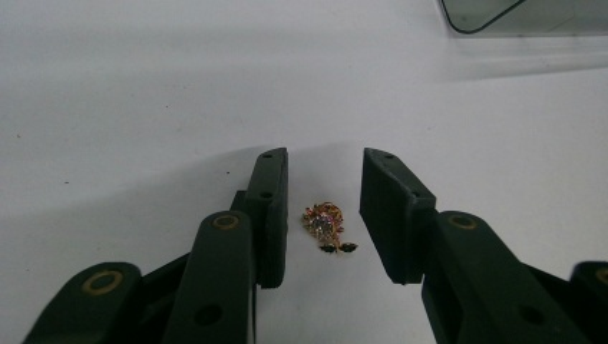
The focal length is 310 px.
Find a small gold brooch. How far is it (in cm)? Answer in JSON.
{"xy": [326, 227], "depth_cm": 11.1}
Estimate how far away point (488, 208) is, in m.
0.149
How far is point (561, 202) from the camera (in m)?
0.171
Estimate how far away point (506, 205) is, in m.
0.155
